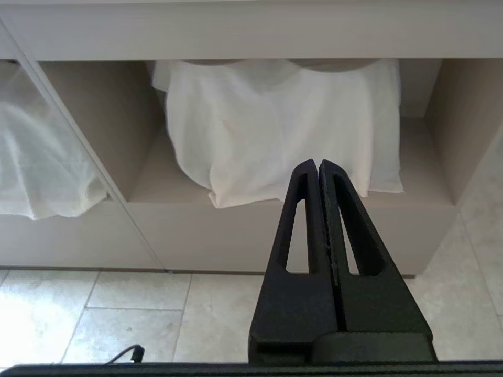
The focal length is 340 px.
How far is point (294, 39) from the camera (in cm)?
51.4
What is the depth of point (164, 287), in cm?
114.1
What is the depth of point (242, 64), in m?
0.678
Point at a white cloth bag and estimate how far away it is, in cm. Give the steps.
Location: (264, 114)
Endpoints: (169, 134), (398, 130)
Size in the image = √((398 − 169)² + (134 − 130)²) = 229 px
True size ≈ 53.3 cm
Depth = focal length × true size ÷ size in the image = 340 × 53.3 ÷ 229 = 79.1 cm
